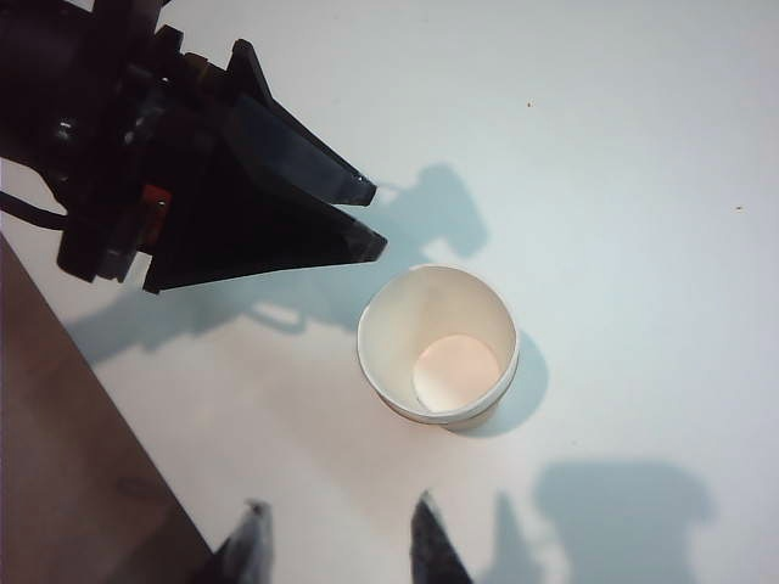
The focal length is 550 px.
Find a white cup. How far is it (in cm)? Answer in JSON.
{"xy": [436, 331], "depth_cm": 36.0}
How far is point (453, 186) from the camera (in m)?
0.421
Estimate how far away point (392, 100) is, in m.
0.466
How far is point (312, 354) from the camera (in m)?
0.392
